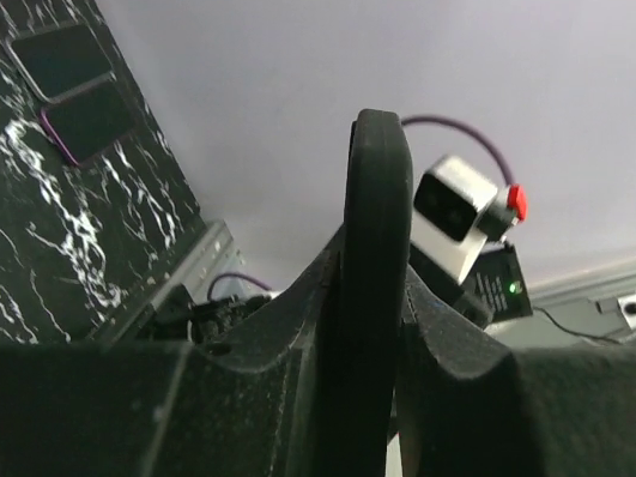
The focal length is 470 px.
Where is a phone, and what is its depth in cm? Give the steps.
Location: (61, 59)
Edges: (45, 29), (76, 92)
Apparent size = √((76 - 45)² + (92 - 29)²) = 70 px
Real size ≈ 7.7 cm
Depth = focal length · real size / apparent size = 470 · 7.7 / 70 = 51.7 cm
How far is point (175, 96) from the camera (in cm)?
71.8
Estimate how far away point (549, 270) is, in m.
0.834
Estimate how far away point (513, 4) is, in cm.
63.5
